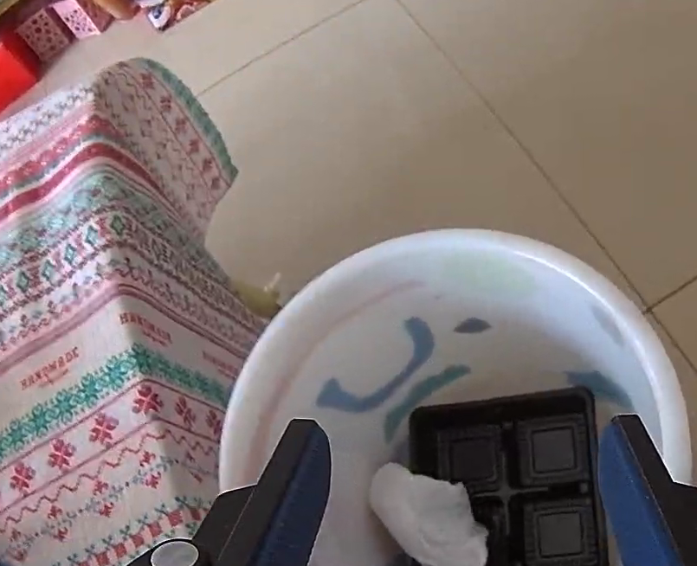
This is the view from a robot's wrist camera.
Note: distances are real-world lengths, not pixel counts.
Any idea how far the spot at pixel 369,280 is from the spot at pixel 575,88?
About 53.6cm
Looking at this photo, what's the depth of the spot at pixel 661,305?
About 53.0cm
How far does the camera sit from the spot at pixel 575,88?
About 66.7cm
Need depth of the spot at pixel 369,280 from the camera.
About 28.3cm
